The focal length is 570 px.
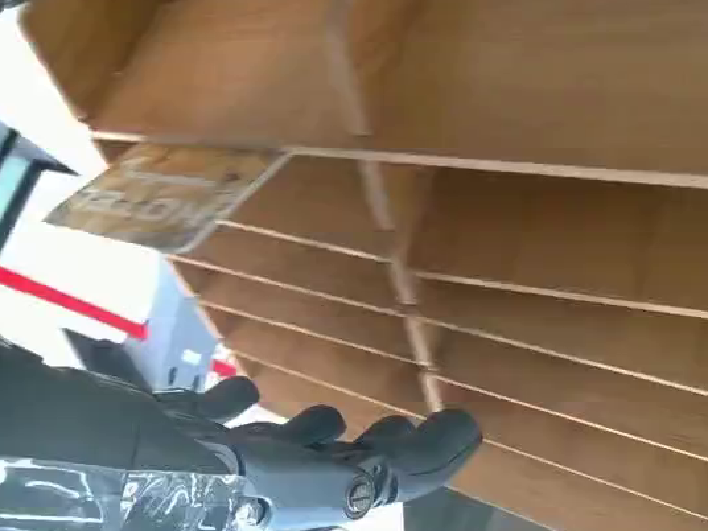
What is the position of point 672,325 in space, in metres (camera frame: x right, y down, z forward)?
(0.073, 0.014, 0.135)

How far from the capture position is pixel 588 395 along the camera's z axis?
158 millimetres

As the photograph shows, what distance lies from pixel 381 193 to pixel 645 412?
90 mm

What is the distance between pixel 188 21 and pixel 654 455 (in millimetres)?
190

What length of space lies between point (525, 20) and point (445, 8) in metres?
0.020

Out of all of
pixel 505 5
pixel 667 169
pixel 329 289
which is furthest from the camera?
pixel 329 289

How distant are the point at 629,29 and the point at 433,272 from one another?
2.54 inches

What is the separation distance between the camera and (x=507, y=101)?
0.392 ft

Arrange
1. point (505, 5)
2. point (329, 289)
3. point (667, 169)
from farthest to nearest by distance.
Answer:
point (329, 289), point (505, 5), point (667, 169)

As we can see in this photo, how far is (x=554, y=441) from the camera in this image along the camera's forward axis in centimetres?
17.9

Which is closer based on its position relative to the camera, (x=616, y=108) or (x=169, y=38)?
(x=616, y=108)

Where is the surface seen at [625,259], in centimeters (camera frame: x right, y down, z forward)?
(5.7, -0.1, 12.3)

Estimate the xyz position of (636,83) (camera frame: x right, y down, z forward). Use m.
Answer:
(0.052, -0.034, 0.109)

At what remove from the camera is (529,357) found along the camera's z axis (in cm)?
16.8

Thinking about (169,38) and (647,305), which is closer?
(647,305)

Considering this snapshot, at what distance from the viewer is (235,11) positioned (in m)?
0.168

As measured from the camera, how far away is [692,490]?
15.8cm

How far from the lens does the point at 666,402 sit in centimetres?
14.9

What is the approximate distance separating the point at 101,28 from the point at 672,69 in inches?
6.11

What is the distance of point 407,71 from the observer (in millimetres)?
133

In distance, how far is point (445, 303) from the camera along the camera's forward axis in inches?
6.32

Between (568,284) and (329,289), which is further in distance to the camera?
(329,289)

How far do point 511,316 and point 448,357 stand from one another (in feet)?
0.105
